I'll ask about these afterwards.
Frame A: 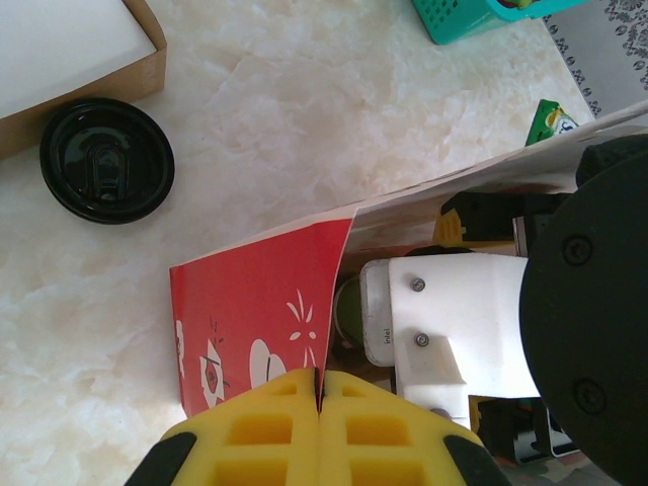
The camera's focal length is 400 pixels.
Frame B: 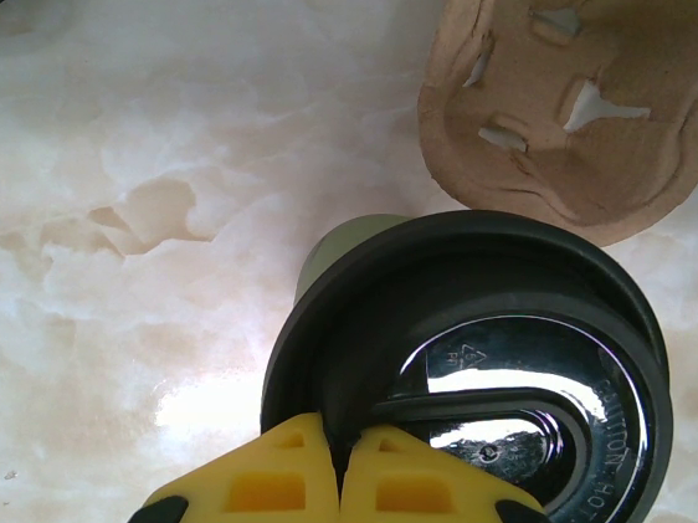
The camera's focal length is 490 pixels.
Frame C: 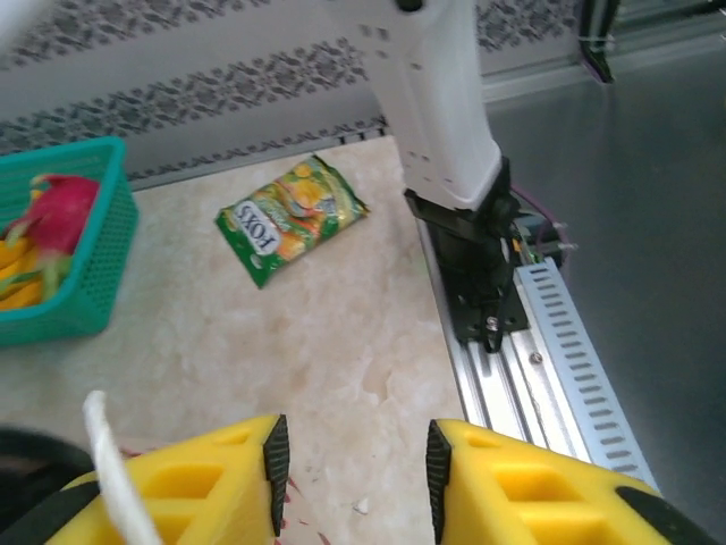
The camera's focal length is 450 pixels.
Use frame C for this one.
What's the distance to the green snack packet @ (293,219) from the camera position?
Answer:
about 0.534 m
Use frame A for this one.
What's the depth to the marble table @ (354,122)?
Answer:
about 0.425 m
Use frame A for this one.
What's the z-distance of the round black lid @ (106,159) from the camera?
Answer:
about 0.300 m
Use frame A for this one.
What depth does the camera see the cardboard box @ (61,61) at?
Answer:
about 0.285 m
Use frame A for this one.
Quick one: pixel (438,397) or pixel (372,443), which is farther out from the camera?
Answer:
pixel (438,397)
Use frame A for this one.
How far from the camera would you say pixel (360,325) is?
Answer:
about 0.278 m
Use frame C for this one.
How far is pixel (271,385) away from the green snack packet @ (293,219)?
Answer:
about 0.197 m
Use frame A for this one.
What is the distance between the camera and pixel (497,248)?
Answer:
about 0.203 m
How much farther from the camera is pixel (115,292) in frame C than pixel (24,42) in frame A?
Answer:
0.271 m
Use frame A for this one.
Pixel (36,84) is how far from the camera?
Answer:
about 0.277 m
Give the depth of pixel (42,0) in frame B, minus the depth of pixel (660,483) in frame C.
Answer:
-0.180 m
